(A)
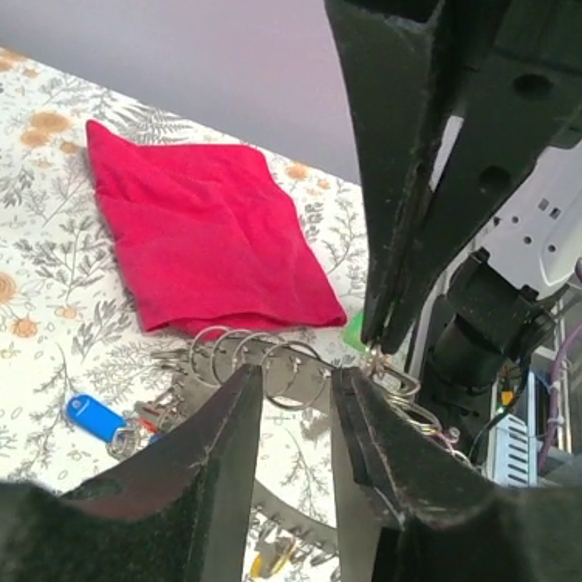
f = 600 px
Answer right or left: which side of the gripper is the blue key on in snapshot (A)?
Left
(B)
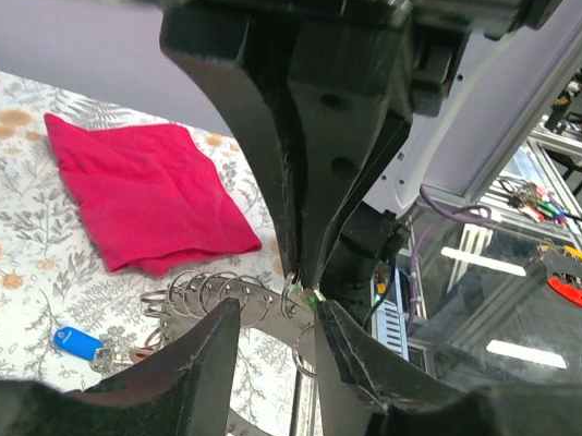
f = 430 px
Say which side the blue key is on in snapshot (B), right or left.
Left
